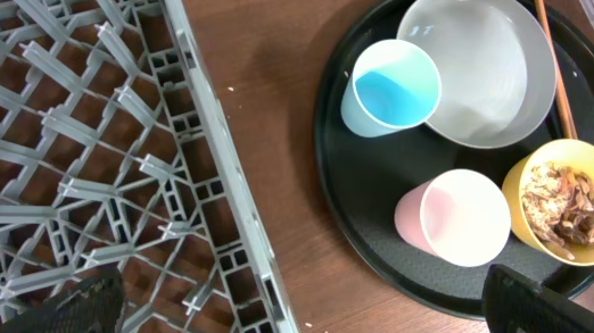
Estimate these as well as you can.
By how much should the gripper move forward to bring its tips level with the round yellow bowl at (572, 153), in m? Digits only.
0.268
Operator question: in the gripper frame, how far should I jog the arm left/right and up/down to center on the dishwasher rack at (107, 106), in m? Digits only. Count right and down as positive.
(-0.184, 0.035)
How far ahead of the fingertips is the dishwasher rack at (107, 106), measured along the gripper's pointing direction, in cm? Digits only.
25.3
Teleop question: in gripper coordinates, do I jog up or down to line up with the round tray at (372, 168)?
down
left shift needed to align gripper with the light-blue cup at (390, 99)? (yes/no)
No.
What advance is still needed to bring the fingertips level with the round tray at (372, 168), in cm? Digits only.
26.4
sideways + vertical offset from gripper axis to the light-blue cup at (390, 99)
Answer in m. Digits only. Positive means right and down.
(0.082, 0.037)
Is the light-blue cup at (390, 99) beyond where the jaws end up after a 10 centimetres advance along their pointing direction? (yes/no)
Yes.
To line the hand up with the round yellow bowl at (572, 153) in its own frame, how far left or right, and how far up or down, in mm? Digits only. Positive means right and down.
(273, 90)
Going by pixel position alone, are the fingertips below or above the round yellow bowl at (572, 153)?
Below.
